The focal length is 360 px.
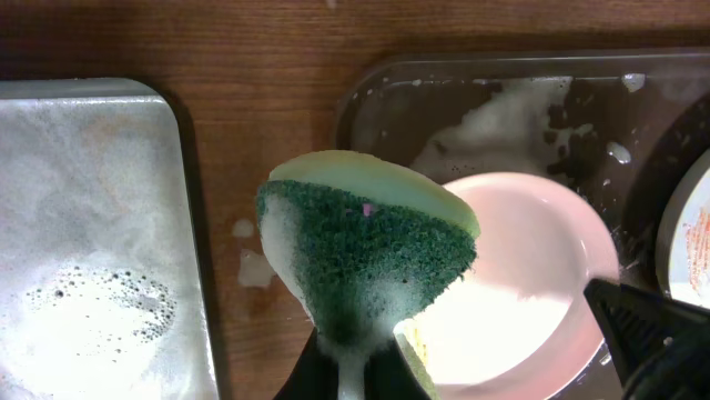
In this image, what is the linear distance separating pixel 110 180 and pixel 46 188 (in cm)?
3.8

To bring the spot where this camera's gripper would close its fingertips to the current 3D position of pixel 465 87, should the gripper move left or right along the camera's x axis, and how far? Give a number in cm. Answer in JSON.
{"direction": "right", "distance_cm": 6.8}

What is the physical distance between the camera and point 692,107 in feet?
0.778

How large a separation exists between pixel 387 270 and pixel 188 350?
231 mm

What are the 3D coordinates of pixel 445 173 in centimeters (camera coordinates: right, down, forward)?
(5.8, -1.7, 23.3)

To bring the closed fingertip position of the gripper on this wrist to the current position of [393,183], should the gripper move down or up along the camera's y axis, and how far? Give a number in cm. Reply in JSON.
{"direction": "up", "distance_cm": 3.7}

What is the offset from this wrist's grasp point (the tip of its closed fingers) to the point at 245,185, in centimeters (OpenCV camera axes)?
(-6.9, -4.4, 13.3)

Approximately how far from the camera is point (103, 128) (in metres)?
0.209

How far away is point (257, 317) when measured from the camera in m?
0.251

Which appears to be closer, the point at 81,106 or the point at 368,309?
the point at 368,309

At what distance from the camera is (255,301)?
24.8 centimetres

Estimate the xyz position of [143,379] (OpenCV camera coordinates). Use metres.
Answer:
(-0.150, 0.126, 0.252)

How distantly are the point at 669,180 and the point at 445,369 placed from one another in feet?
0.684

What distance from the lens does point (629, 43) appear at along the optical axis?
0.744 feet

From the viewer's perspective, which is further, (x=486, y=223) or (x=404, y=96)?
(x=486, y=223)

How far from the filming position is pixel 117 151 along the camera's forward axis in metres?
0.212

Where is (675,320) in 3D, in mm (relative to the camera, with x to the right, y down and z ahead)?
(175, 66, 195)

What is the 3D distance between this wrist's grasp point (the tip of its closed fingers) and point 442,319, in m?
0.184

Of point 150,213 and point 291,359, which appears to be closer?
point 150,213

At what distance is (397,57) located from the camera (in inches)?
8.40

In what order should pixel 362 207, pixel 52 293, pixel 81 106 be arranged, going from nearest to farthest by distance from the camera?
pixel 362 207 → pixel 81 106 → pixel 52 293

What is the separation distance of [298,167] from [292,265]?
2.2 centimetres

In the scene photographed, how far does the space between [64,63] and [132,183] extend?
75 millimetres

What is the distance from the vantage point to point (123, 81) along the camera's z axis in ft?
0.674

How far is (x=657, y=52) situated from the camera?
225 mm

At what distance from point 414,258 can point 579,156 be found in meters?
0.216

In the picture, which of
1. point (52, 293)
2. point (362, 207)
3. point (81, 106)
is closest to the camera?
point (362, 207)
